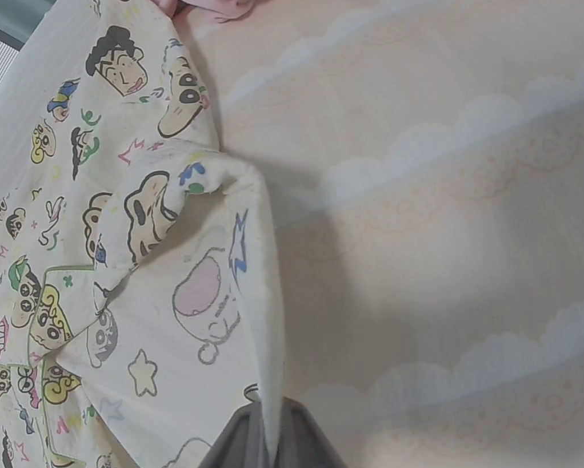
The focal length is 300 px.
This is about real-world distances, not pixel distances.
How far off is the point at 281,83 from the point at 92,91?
15.5 centimetres

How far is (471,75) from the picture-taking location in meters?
0.099

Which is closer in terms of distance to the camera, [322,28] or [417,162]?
[417,162]

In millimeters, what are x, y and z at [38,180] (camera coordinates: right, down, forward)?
(-236, -54, 218)

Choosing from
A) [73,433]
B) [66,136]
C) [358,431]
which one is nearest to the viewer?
[358,431]

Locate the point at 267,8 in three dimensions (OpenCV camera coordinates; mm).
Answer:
(-12, -137, 156)

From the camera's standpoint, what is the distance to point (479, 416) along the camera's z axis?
2.96 inches

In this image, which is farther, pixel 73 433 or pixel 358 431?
pixel 73 433

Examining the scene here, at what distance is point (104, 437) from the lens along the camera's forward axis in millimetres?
118

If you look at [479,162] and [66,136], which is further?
[66,136]

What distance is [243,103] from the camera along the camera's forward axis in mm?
144

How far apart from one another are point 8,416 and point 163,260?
0.960 ft

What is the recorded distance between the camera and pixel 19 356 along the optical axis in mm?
175

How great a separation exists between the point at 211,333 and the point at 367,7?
168 mm

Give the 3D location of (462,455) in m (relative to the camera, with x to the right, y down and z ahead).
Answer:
(0.057, 0.069, 0.074)

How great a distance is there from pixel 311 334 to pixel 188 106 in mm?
126

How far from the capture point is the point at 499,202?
88 mm

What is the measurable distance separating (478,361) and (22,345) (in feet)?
0.996

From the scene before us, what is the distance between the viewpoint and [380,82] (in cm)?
11.5

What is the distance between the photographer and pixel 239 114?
0.471ft

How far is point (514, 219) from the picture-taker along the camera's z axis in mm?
85

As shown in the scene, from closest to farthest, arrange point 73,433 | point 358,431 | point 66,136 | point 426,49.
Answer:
point 358,431, point 426,49, point 73,433, point 66,136

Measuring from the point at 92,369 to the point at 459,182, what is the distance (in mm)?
204
